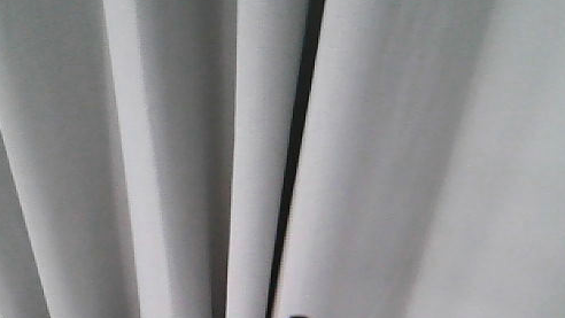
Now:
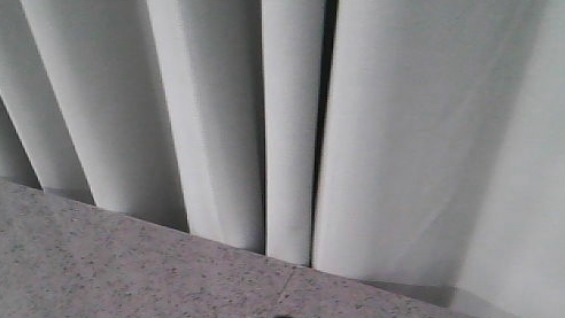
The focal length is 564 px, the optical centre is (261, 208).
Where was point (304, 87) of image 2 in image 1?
[258, 306]
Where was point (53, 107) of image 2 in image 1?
[32, 287]
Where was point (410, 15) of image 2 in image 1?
[334, 274]
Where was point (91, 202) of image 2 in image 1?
out of view
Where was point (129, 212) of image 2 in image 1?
out of view
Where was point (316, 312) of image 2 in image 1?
out of view
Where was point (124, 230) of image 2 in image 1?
out of view
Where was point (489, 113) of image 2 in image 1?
out of view
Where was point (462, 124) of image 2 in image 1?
out of view
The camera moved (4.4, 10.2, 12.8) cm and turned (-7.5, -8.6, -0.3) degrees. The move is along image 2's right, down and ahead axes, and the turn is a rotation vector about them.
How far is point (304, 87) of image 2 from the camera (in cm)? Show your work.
Match in image 1: (258, 306)
Lens distortion: small
Without the rotation = (258, 306) rotated by (7.5, 8.6, 0.3) degrees = (342, 232)
Parallax in y = 232 - 87 = 145 px
Pixels from centre = 232 - 208 = 24 px
Depth = (focal length × move down - pixels from centre × move ahead) / parallax = (564 × 10.2 - 24 × 12.8) / 145 = (5752.8 - 307.2) / 145 = 5445.6 / 145 = 37.6 cm
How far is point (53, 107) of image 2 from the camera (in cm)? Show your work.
Match in image 1: (32, 287)
Lens distortion: small
Without the rotation = (32, 287) rotated by (7.5, 8.6, 0.3) degrees = (127, 210)
Parallax in y = 210 - 107 = 103 px
Pixels from centre = 210 - 208 = 2 px
Depth = (focal length × move down - pixels from centre × move ahead) / parallax = (564 × 10.2 - 2 × 12.8) / 103 = (5752.8 - 25.6) / 103 = 5727.2 / 103 = 55.6 cm
